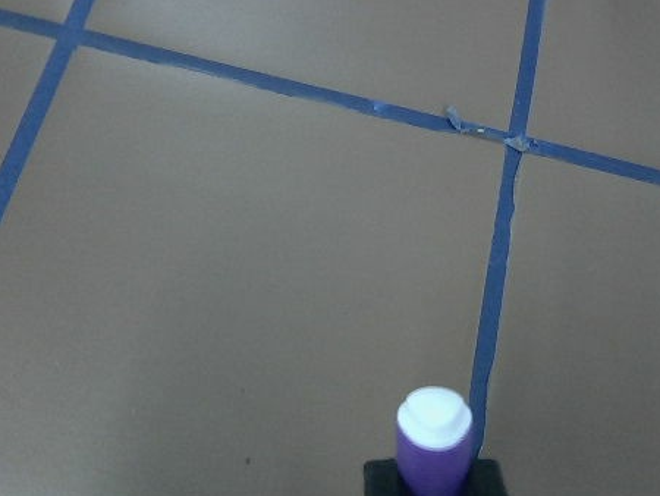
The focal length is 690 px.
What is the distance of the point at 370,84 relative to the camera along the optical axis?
35.9 centimetres

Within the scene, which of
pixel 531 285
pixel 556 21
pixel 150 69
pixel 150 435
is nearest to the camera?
pixel 150 435

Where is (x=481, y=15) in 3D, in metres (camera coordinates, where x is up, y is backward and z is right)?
(0.128, -0.374, 0.084)

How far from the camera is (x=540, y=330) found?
32.5cm

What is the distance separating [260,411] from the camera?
0.31 metres

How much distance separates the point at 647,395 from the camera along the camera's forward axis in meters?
0.32

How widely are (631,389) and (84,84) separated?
0.30 m

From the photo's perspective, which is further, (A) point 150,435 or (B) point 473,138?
(B) point 473,138

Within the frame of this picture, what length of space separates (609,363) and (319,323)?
14.1cm

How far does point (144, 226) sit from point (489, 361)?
174mm

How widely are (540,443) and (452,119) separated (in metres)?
0.17

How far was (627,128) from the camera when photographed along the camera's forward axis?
1.176 ft

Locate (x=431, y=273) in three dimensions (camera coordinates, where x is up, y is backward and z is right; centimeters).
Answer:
(-1.2, -33.0, 4.9)

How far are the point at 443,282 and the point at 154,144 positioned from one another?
0.15 metres

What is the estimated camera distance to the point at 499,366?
1.048ft

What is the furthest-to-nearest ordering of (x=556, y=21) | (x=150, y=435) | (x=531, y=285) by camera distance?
1. (x=556, y=21)
2. (x=531, y=285)
3. (x=150, y=435)

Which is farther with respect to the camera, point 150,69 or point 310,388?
point 150,69

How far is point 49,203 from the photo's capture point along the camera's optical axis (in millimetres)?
331

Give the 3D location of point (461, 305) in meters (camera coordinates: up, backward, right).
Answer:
(-0.028, -0.326, 0.063)

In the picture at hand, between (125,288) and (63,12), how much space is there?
14.9cm

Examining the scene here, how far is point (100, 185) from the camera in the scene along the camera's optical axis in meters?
0.33

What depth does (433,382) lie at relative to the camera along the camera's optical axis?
12.44 inches

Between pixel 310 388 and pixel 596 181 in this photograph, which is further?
pixel 596 181
